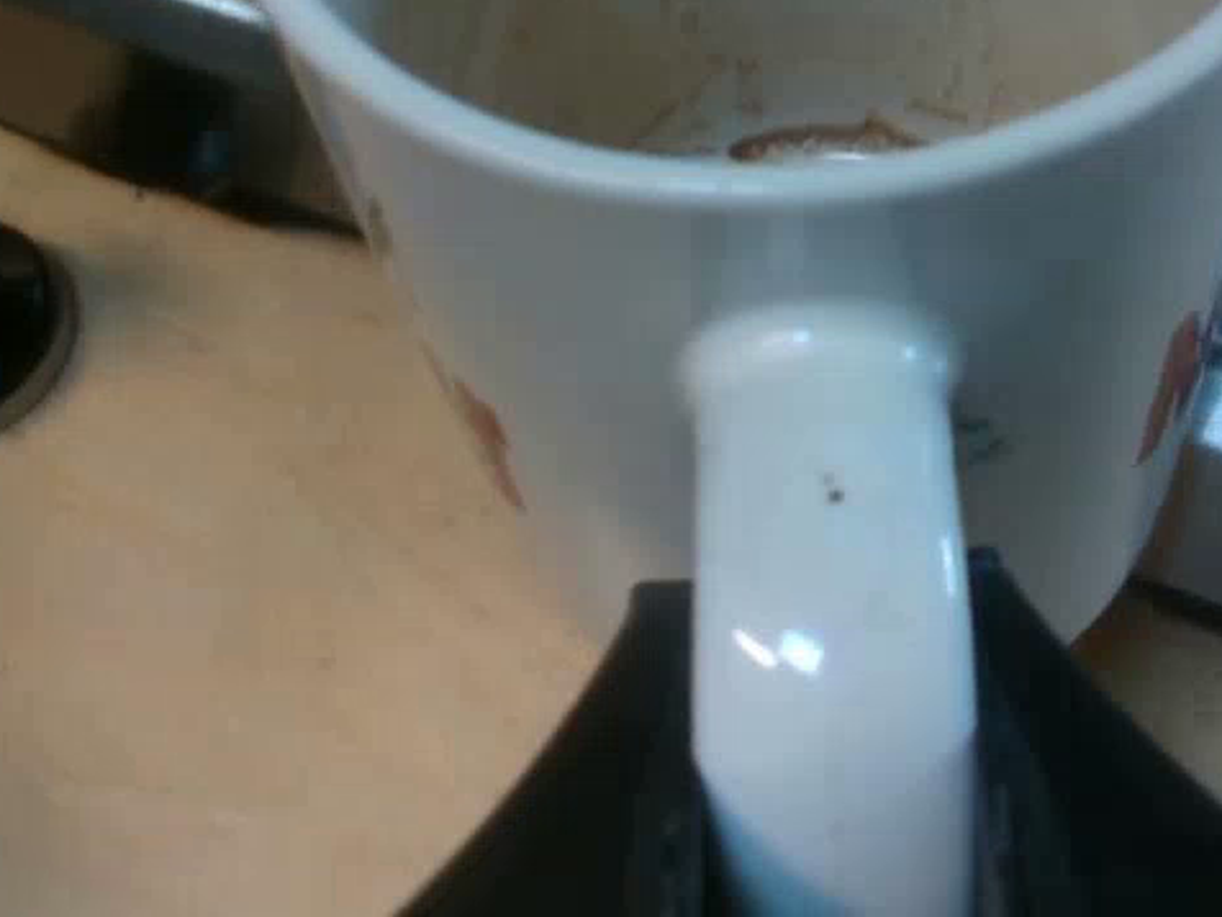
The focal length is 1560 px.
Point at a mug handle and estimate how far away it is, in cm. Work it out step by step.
Position in the image: (830, 610)
Edges: (693, 615), (967, 608)
Span in pixels = sqrt((967 - 693)^2 + (615 - 608)^2) = 274 px
Actual span ≈ 1.6 cm
Distance = focal length * actual span / span in pixels = 1560 * 1.6 / 274 = 9.1 cm
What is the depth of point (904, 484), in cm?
9.3
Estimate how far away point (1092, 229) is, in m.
0.103
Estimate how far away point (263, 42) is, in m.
0.297
